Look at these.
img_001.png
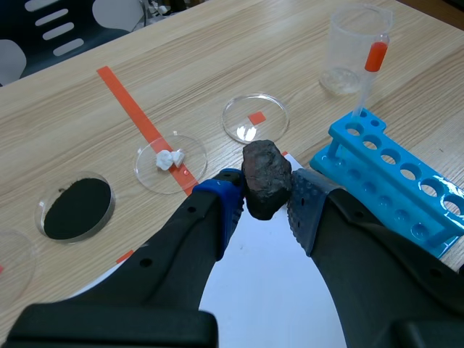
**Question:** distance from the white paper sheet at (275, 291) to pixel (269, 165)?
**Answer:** 176 mm.

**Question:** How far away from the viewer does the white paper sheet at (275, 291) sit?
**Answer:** 275 mm.

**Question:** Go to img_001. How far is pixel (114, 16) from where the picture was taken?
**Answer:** 1572 mm.

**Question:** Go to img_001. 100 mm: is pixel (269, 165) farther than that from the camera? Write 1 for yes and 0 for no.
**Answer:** 1

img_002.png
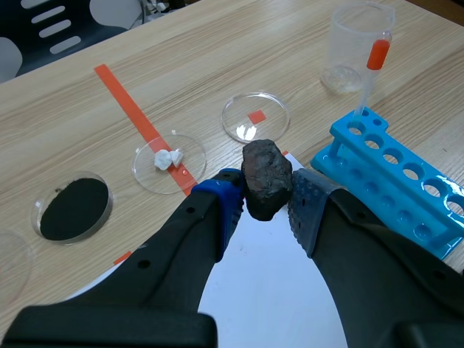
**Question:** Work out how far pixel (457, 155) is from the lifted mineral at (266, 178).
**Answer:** 333 mm.

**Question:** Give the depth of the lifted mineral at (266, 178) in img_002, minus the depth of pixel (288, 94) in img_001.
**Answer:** -278 mm.

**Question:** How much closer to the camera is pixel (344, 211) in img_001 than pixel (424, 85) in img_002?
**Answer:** 313 mm.

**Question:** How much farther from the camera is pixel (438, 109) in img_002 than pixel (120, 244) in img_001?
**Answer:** 84 mm.

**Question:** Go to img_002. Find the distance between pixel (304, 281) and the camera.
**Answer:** 277 mm.

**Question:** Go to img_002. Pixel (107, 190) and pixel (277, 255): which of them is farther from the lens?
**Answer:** Pixel (107, 190).

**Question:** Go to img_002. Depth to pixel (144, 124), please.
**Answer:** 400 mm.

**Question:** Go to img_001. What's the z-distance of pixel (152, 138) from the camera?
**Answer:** 383 mm.

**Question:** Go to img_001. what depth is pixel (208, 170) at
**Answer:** 353 mm.

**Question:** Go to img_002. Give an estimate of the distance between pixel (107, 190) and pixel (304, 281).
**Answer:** 238 mm.

